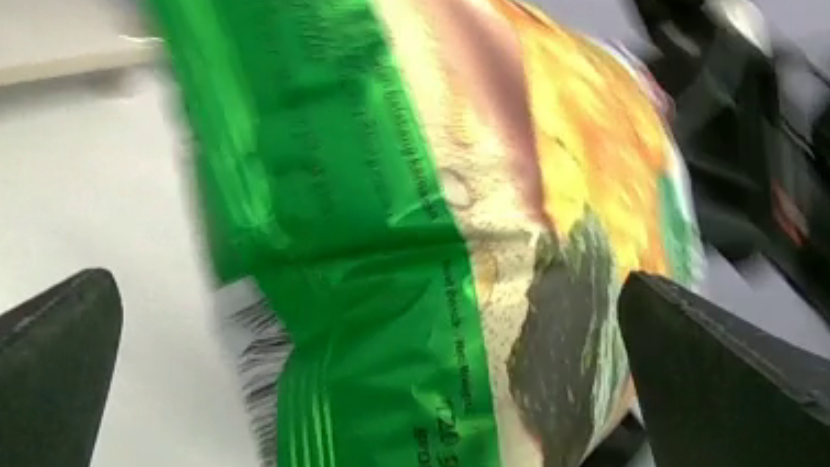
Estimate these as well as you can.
* **camera range to the bag at column 439, row 177 (cm):** 16.3
* **the bag at column 439, row 177 sideways correction (cm; use signs: + is right):** 1.2
